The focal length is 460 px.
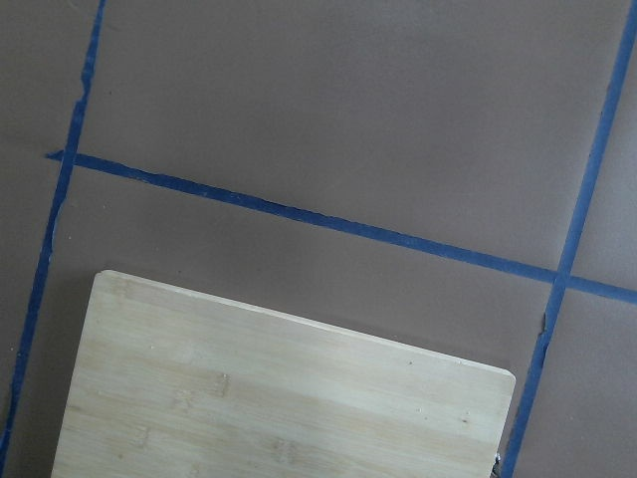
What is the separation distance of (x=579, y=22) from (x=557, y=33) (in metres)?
0.019

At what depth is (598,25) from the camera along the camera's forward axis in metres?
0.357

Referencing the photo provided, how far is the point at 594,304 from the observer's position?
14.33 inches

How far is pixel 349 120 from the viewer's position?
36.5cm

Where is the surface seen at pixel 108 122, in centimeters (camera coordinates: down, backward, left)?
(-9.2, -37.1, 17.0)

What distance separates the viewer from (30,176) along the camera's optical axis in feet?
1.227

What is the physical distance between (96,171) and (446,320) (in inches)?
12.06

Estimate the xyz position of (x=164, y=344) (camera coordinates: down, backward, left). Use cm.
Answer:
(8.3, -35.9, 12.1)

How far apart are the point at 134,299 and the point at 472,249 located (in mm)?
268

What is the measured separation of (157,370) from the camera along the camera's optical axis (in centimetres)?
35.9

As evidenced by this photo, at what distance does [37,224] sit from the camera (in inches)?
14.76

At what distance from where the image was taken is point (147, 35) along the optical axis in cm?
36.7

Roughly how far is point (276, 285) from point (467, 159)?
18.2 centimetres

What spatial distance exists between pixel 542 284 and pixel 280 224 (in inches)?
8.42

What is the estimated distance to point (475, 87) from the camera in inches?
14.21

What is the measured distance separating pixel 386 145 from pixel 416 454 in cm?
24.2

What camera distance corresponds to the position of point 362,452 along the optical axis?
357 millimetres

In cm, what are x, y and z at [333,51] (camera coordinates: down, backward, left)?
(-14.7, -36.3, -1.1)
